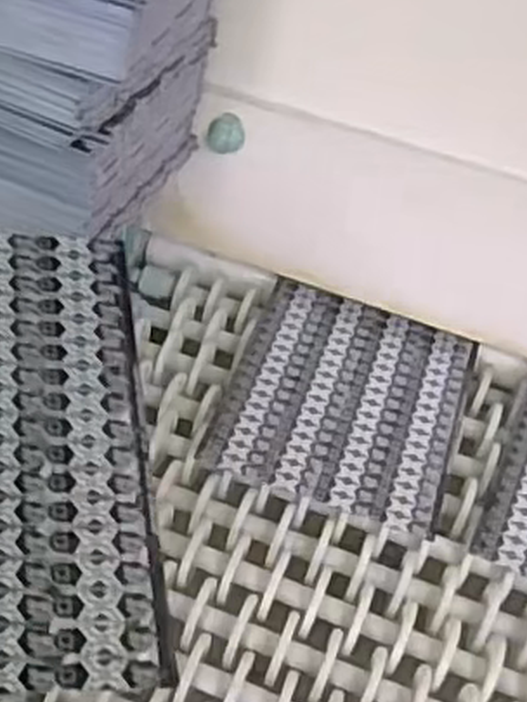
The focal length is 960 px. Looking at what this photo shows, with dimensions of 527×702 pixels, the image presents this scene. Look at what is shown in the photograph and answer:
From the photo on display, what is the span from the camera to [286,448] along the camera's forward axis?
1.917ft

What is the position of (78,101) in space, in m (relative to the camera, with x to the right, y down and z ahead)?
(-0.089, -0.118, 0.465)

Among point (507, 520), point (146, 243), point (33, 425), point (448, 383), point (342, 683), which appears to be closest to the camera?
point (33, 425)

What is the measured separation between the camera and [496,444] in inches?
24.42

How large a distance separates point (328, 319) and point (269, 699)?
0.28 meters

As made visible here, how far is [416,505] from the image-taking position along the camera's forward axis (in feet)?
1.87

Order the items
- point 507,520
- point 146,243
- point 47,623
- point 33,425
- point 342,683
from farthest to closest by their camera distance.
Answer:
point 146,243 → point 507,520 → point 342,683 → point 33,425 → point 47,623

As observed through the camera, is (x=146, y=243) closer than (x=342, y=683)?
No

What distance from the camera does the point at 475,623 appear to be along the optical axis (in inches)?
21.06

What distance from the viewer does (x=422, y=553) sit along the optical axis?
0.56 meters

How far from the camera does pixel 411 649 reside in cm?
51.7

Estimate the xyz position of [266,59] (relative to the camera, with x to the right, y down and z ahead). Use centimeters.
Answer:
(-0.1, -16.9, 58.9)

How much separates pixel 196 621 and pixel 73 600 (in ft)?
0.69

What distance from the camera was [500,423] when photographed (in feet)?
2.11

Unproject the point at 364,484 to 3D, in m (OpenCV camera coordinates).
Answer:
(0.059, 0.079, 0.575)

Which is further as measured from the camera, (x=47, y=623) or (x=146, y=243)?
(x=146, y=243)

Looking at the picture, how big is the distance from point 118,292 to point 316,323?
292 millimetres

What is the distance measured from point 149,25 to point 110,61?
0.100 feet

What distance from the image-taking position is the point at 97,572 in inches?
12.38

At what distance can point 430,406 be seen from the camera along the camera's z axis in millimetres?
633

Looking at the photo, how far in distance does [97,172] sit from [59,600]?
0.26 meters

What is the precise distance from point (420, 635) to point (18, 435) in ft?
0.92

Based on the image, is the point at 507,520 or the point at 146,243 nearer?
the point at 507,520
